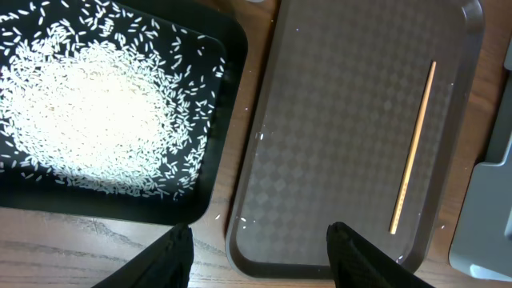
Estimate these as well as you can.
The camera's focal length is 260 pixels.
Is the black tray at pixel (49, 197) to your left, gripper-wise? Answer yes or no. Yes.
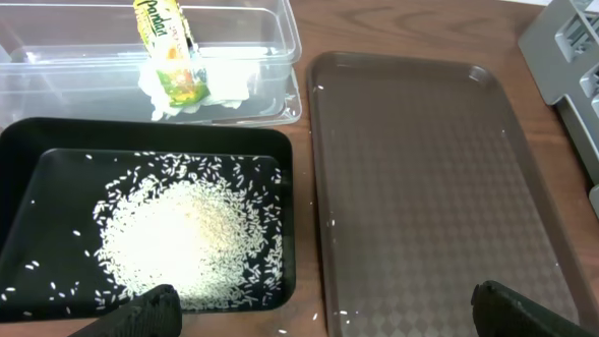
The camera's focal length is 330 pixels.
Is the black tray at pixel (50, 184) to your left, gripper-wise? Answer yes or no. Yes.
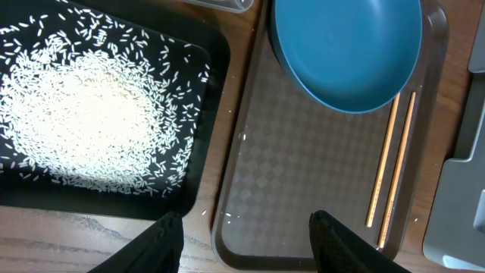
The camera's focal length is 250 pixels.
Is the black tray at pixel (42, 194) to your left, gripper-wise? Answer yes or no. Yes.
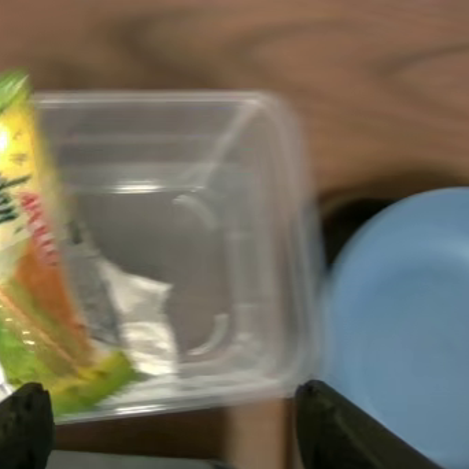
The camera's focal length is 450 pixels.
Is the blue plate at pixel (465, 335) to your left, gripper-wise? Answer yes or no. No.
